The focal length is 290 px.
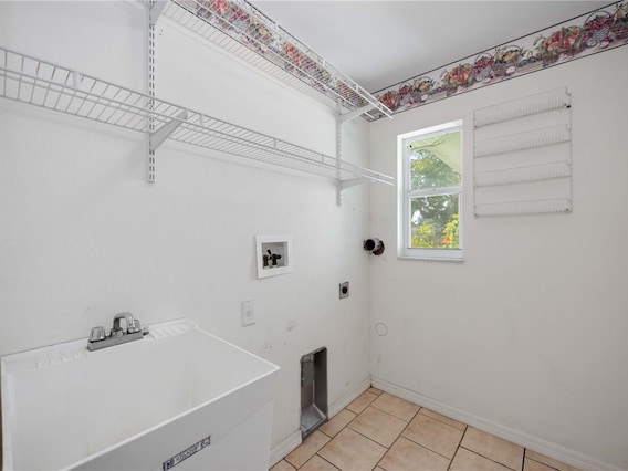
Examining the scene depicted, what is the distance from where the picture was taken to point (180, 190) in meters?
1.28

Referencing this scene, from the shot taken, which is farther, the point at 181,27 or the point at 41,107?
the point at 181,27

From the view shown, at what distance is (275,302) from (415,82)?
6.17 ft

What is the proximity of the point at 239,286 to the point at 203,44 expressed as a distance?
1.17 m

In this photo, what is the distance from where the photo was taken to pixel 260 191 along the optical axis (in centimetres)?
161

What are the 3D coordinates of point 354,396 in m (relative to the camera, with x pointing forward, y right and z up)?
(2.29, 0.32, -1.26)

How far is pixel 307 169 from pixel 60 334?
143cm

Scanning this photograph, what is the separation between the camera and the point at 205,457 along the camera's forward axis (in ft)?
2.32

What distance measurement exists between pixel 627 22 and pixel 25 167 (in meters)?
2.68

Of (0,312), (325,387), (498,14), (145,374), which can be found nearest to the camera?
(0,312)

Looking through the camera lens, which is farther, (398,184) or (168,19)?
(398,184)

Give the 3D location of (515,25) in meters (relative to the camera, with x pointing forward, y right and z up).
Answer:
(1.65, 1.15, 1.19)

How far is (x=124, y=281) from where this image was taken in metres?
1.12

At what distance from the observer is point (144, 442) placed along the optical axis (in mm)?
593

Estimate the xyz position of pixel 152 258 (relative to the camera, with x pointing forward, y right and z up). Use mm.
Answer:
(1191, -653, -92)

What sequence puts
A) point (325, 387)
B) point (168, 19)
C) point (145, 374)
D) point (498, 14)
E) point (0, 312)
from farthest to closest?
point (325, 387) → point (498, 14) → point (168, 19) → point (145, 374) → point (0, 312)

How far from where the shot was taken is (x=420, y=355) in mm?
2205

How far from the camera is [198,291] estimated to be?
134 centimetres

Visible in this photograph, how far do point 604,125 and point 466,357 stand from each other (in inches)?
61.9

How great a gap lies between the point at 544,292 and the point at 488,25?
1562mm

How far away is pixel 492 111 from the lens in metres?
1.84

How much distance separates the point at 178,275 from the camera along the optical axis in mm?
1272
